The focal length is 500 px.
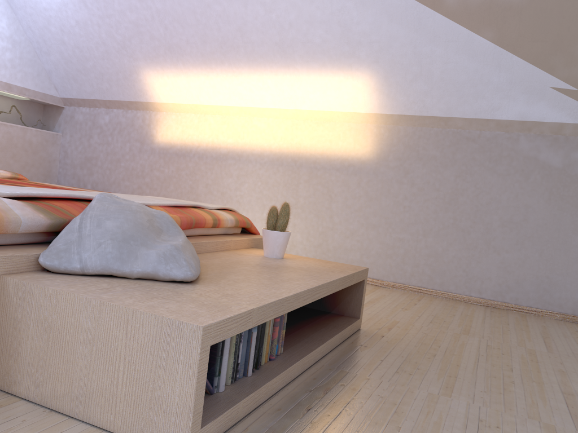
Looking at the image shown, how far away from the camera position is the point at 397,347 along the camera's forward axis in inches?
87.8

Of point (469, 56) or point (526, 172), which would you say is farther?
point (526, 172)

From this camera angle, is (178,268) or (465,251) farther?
(465,251)

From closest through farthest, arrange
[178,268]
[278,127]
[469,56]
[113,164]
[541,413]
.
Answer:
[178,268] → [541,413] → [469,56] → [278,127] → [113,164]

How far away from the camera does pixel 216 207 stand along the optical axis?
2.73 meters

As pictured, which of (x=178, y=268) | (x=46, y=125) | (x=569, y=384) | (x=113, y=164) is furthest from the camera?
(x=46, y=125)

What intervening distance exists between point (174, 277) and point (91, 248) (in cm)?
25

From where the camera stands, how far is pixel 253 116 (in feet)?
14.1

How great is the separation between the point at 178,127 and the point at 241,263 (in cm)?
280

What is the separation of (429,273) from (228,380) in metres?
2.59

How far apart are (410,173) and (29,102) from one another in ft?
12.7

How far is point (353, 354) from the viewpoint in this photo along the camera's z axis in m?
2.04

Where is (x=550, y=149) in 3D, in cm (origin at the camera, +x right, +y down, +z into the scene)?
(178, -46, 341)

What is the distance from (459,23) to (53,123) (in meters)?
4.07

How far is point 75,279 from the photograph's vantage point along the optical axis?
4.59 ft

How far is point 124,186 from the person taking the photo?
15.8 ft

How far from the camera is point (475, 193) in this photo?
11.8 feet

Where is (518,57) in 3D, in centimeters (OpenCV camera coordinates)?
(144, -100, 314)

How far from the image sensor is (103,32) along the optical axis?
427cm

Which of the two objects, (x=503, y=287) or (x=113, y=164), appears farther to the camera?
(x=113, y=164)

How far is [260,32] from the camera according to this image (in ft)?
12.1

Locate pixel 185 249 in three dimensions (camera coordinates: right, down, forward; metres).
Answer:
(-0.34, 0.11, 1.64)

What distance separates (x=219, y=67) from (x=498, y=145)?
7.30 ft
